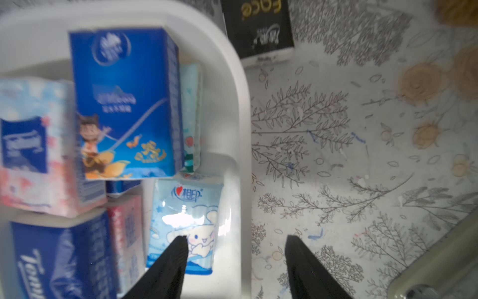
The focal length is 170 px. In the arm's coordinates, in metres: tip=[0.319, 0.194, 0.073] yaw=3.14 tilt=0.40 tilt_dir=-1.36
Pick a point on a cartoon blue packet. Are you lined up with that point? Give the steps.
Cartoon blue packet: at (186, 196)
Where the gripper would land: (237, 245)
Offset right in the picture ≈ -0.041 m
Offset up in the picture ≈ 0.016 m
Picture right, in the arm's axes = (cos(yaw), sin(yaw)) = (cos(3.14), sin(3.14)) = (-1.000, 0.002)
Picture up, in the arm's axes = (-sin(yaw), cos(yaw)) = (-0.002, -1.000)
Move = offset right × picture right + offset up × picture up = -0.041 × (-1.000, 0.002) + 0.016 × (-0.002, -1.000) = (0.041, -0.016) m
Goal = tip + move = (0.319, 0.194) + (0.041, -0.016) = (0.360, 0.178) m
Length of the move = √(0.041² + (-0.016)²) = 0.044 m
Lined up (within 0.02 m)? 0.044 ≥ 0.02, so no
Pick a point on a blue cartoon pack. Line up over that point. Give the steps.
Blue cartoon pack: at (125, 60)
Where the gripper would land: (237, 245)
Offset right in the picture ≈ -0.057 m
Offset up in the picture ≈ 0.093 m
Picture right, in the arm's axes = (cos(yaw), sin(yaw)) = (cos(3.14), sin(3.14)) = (-1.000, 0.002)
Picture up, in the arm's axes = (-sin(yaw), cos(yaw)) = (-0.002, -1.000)
Move = offset right × picture right + offset up × picture up = -0.057 × (-1.000, 0.002) + 0.093 × (-0.002, -1.000) = (0.057, -0.093) m
Goal = tip + move = (0.319, 0.194) + (0.057, -0.093) = (0.376, 0.101) m
Length of the move = √(0.057² + (-0.093)²) = 0.109 m
Already lined up (within 0.02 m)? 0.109 ≥ 0.02, so no
